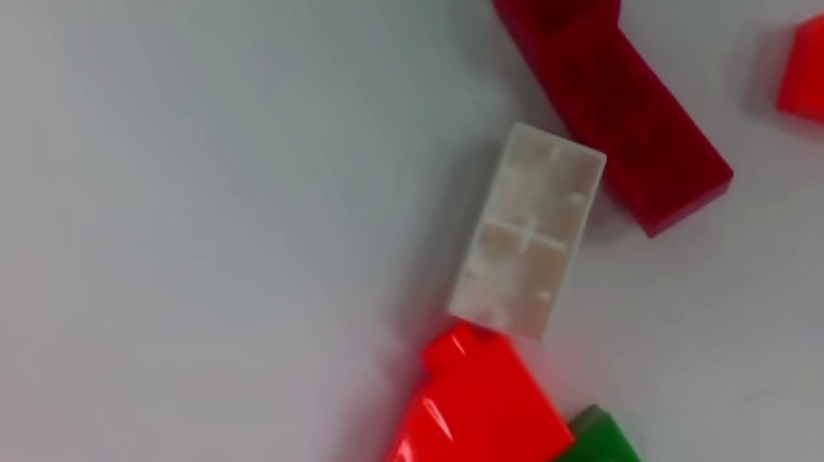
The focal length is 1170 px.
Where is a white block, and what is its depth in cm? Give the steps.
Position in the image: (530, 228)
Edges: (493, 329), (562, 139)
Span in pixels = √((562 − 493)² + (329 − 139)²) = 202 px
True span ≈ 3.1 cm
Depth = focal length × true span / span in pixels = 1170 × 3.1 / 202 = 18.0 cm
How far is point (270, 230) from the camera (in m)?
0.190
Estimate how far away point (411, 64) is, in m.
0.196
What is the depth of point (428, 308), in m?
0.190
